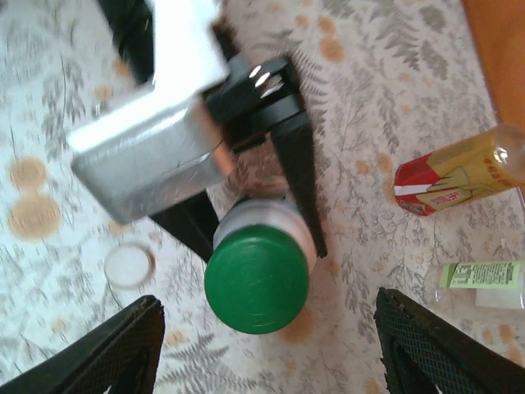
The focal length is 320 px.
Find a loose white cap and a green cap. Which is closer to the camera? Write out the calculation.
Loose white cap: at (130, 265), depth ≈ 29.2 cm
Green cap: at (256, 278), depth ≈ 11.5 cm
Depths: 11.5 < 29.2
Closer to the camera: green cap
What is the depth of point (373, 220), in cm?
40.5
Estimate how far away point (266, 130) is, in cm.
14.4
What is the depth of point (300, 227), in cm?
15.1
